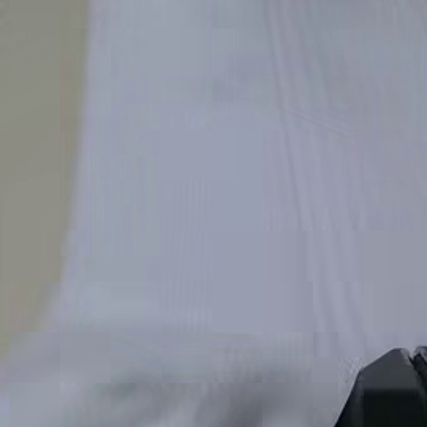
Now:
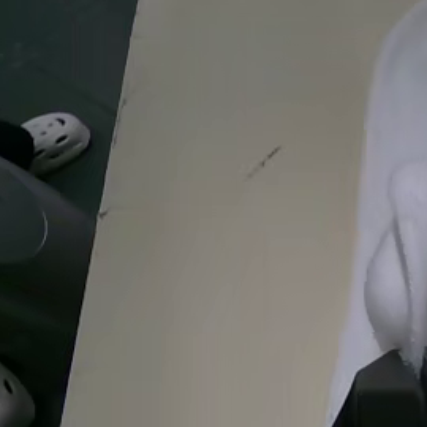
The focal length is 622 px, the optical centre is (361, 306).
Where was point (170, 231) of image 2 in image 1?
out of view
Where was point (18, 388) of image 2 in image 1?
out of view
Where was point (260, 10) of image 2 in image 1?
out of view
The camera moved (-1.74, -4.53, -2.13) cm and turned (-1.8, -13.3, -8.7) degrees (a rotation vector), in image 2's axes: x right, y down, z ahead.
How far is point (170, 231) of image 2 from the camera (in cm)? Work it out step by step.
Same point in image 1: out of view, so can't triangulate
Depth ≈ 16.3 cm
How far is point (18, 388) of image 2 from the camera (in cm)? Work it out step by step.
Same point in image 1: out of view, so can't triangulate
Depth ≈ 88.3 cm
